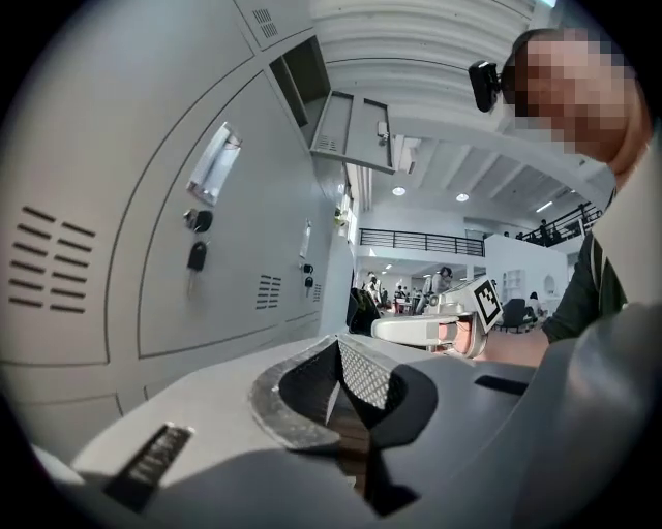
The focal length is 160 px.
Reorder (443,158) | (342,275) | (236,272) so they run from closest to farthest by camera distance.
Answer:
(236,272) → (342,275) → (443,158)

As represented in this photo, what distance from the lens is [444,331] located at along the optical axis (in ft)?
0.54

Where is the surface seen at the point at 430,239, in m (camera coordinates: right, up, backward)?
(4.390, 1.100, -6.222)

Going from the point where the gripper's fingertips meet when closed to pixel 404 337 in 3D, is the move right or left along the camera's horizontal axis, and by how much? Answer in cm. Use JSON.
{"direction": "right", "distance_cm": 7.7}

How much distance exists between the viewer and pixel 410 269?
7273mm

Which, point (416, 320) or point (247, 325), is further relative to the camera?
point (247, 325)

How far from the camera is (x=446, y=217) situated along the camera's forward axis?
19.563 ft

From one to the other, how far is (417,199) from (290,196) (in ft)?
24.49

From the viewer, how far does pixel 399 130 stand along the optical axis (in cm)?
121.3

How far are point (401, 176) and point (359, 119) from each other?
603.8 centimetres

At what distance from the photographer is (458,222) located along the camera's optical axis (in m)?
5.85

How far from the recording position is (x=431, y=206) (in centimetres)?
617.2

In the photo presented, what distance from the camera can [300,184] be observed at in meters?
0.36

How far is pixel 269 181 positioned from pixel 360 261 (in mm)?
7285

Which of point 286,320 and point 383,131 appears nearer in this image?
point 286,320

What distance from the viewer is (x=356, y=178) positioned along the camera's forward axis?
5.05m

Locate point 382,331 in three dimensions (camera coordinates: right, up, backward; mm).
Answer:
(58, -78, -168)

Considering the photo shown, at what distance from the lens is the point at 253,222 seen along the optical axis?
0.755 feet

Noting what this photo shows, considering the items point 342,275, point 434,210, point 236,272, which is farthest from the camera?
point 434,210

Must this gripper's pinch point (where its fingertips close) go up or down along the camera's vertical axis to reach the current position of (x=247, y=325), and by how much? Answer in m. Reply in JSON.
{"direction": "down", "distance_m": 0.048}

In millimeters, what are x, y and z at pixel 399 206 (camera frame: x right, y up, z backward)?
(3036, 2583, -6423)

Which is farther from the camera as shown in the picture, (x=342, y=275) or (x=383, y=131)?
(x=342, y=275)

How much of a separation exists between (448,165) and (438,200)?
71.81 inches

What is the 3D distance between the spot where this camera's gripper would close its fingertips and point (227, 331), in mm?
176

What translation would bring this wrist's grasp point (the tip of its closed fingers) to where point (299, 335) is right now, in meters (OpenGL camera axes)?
(-0.100, -0.152, -0.313)

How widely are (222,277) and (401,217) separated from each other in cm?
732.9

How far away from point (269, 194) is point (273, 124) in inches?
5.55
